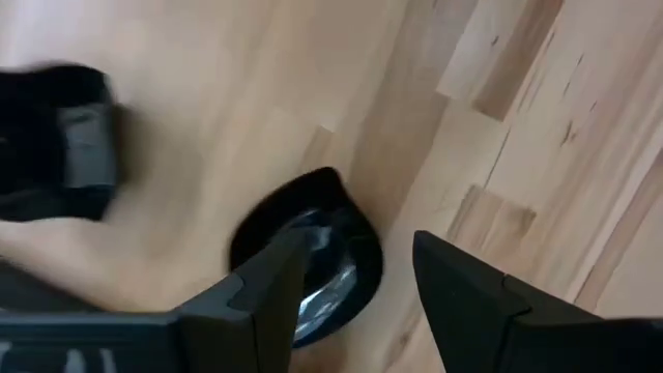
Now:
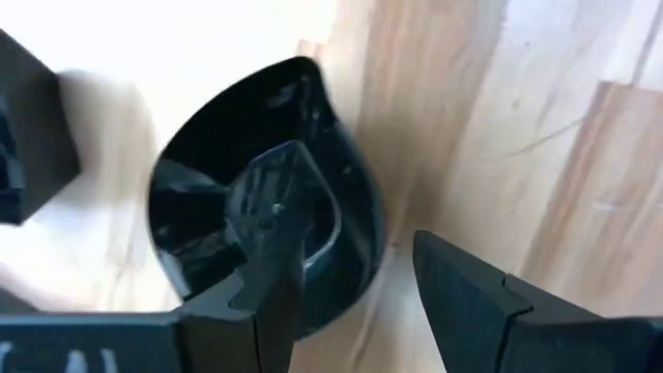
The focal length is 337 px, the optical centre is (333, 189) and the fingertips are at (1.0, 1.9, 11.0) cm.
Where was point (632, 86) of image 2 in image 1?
[483, 189]
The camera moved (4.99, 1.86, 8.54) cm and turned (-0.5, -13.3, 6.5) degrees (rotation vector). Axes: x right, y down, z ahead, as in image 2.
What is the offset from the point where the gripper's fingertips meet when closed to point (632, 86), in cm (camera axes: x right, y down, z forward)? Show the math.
Same point in image 1: (483, 189)
Lens distortion: small
Without the rotation = (483, 189) rotated by (0.5, 13.3, -6.5) degrees = (588, 161)
Parallax in y = 161 - 86 = 75 px
Pixels from centre = 161 - 189 = -28 px
Depth = (focal length * move down - pixels from centre * move ahead) / parallax = (337 * 1.86 - (-28) * 8.54) / 75 = (626.82 - (-239.12)) / 75 = 865.94 / 75 = 11.5 cm
Right of the camera: about 10.4 cm
Down from the camera: about -3.6 cm
From the fingertips = (right, down, depth) - fingertips = (10.4, -3.6, 11.5) - (1.0, 1.9, 11.0) = (9.4, -5.5, 0.5) cm
Between the fingers? no
